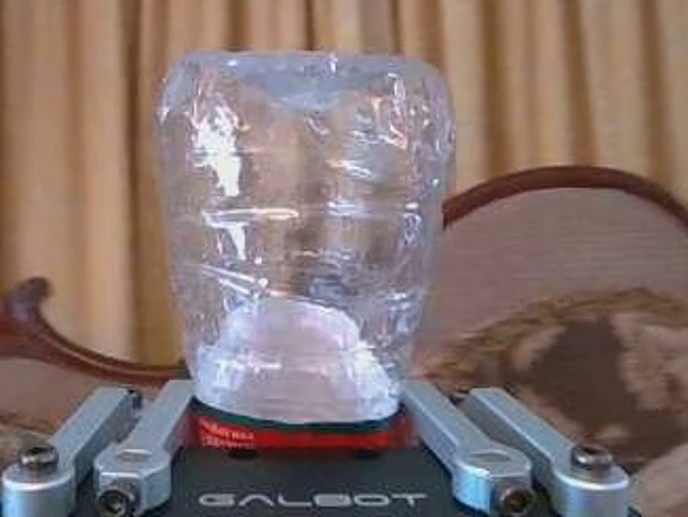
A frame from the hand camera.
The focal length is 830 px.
Tell me the distance from the viewpoint to point x=1, y=176.
a. 3.09 meters
b. 2.19 meters
c. 1.55 meters
d. 1.10 meters
b
Is point x=503, y=91 in excess of 0.94 meters from the lens?
a. No
b. Yes
b
i need the depth for point x=70, y=328
a. 2.18 meters
b. 3.56 meters
a
Is point x=490, y=28 or point x=596, y=387 the nearer one?
a. point x=490, y=28
b. point x=596, y=387
b
Point x=596, y=387 to point x=1, y=176, how far?
a. 1.63 meters
b. 2.61 meters
a
